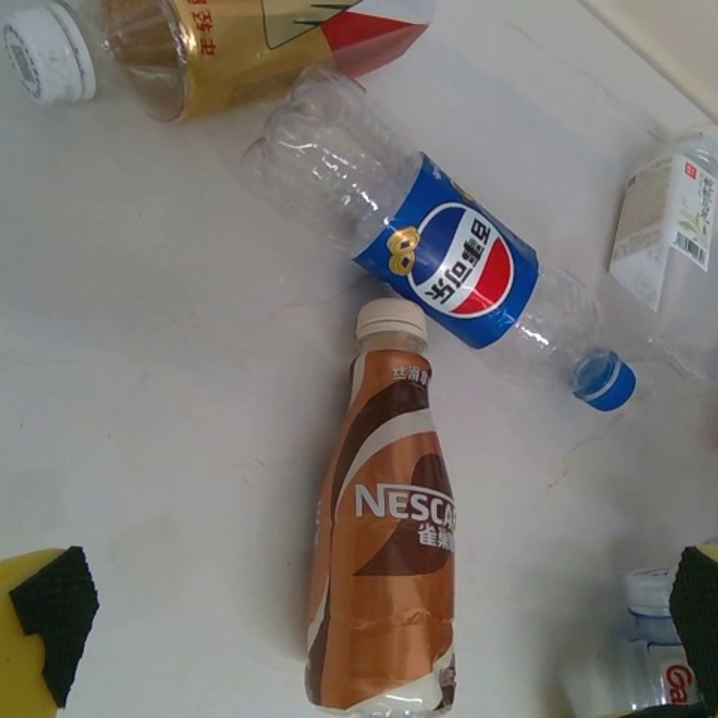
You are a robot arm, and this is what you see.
**Question:** Would shifting the gold bottle at pixel <234, 38> a little to the left in the picture bring it closer to the brown Nescafe bottle at pixel <383, 554> there?
**Answer:** no

**Question:** If this image were rotated 180 degrees, which side of the gripper would the gold bottle at pixel <234, 38> be on, right or left?
**Answer:** right

**Question:** In OpenGL-style texture coordinates with v = 0 at the bottom of the image, which has the smaller v, the Pepsi bottle at pixel <465, 277> or the gold bottle at pixel <234, 38>?
**Answer:** the Pepsi bottle

